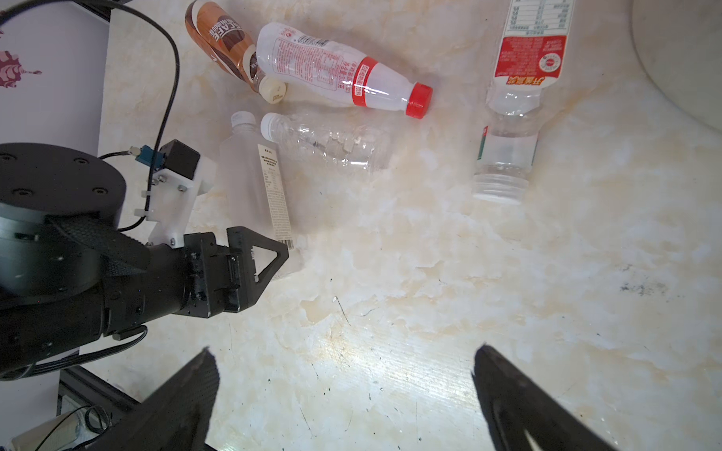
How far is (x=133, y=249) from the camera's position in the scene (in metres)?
0.16

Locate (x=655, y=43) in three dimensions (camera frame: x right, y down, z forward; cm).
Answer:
(23.0, -13.4, 21.5)

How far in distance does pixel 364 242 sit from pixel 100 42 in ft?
2.46

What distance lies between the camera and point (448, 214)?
0.28m

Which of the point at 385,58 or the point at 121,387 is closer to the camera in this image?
the point at 385,58

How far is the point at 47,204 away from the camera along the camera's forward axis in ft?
0.38

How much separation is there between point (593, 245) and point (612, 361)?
0.284 feet

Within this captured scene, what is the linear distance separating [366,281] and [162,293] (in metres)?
0.19

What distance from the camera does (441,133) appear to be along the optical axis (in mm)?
277

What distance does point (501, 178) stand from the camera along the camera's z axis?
0.720ft

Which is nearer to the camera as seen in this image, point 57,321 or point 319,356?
point 57,321

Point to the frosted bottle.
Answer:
(252,178)

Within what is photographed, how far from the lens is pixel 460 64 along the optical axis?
0.27 meters

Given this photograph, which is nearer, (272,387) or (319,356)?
(319,356)

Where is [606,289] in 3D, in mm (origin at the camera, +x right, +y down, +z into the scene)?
(199, 48, 232)

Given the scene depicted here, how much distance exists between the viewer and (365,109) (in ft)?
1.00

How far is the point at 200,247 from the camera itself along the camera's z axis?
209 millimetres

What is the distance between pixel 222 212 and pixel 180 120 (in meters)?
0.18
